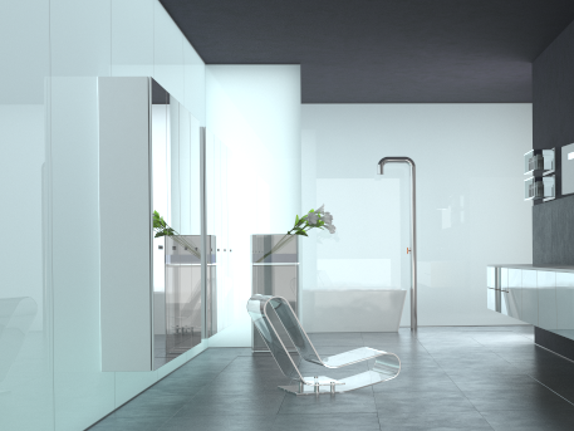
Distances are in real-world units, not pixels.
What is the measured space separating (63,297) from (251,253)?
6.81 m

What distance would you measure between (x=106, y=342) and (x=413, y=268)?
999cm

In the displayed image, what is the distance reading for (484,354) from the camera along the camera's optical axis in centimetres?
1319

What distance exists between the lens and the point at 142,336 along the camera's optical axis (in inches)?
335

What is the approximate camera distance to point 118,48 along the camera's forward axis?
9398 mm

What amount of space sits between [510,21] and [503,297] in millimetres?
3089

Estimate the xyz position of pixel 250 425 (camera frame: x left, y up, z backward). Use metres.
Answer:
(0.26, -1.51, -8.02)

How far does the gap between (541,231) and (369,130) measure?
17.6 feet

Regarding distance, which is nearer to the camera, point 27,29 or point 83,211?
point 27,29

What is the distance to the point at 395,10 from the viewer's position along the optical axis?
1177 centimetres

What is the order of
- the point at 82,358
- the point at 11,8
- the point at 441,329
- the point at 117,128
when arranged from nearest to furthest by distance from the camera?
the point at 11,8 < the point at 82,358 < the point at 117,128 < the point at 441,329

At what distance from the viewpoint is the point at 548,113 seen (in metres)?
13.7

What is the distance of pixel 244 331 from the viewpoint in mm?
14941

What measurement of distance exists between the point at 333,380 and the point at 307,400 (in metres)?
0.75

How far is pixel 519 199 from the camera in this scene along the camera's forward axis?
18.6 metres

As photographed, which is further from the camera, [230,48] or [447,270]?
[447,270]

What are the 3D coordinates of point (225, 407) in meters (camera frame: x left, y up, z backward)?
(0.49, -1.54, -8.99)

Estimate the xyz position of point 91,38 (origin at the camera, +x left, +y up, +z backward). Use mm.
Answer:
(1418, 1289, -8393)

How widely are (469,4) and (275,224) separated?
4.68 metres

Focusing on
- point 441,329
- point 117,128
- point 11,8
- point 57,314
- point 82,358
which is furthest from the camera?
point 441,329

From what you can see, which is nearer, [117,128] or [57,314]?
[57,314]

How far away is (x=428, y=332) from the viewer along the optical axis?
679 inches

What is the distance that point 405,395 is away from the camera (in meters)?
9.53
